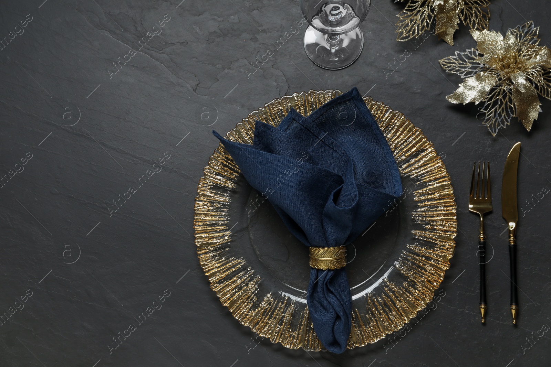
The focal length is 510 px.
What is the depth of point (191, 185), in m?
0.677
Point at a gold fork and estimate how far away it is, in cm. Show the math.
Pixel: (481, 209)
Edge pixels: (479, 162), (483, 322)
Size in the image = √((483 - 479)² + (322 - 162)²) = 160 px
Real size ≈ 20.6 cm
Distance from the camera = focal length · real size / size in the image = 510 · 20.6 / 160 = 65.7 cm
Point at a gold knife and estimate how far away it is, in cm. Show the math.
Pixel: (511, 217)
Edge pixels: (513, 146), (513, 322)
Size in the image = 322 - 146 = 176 px
Real size ≈ 22.6 cm
Distance from the camera = focal length · real size / size in the image = 510 · 22.6 / 176 = 65.5 cm
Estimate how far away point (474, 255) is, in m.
0.655
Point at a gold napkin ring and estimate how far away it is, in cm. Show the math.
Pixel: (328, 257)
Edge pixels: (310, 257), (345, 257)
Size in the image = 345 - 310 = 35 px
Real size ≈ 4.2 cm
Distance from the camera = focal length · real size / size in the image = 510 · 4.2 / 35 = 61.2 cm
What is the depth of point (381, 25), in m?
0.678
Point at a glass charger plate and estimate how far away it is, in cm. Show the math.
Pixel: (281, 259)
Edge pixels: (198, 251), (456, 226)
Size in the image = √((456 - 198)² + (251 - 226)²) = 259 px
Real size ≈ 32.7 cm
Distance from the camera = focal length · real size / size in the image = 510 · 32.7 / 259 = 64.4 cm
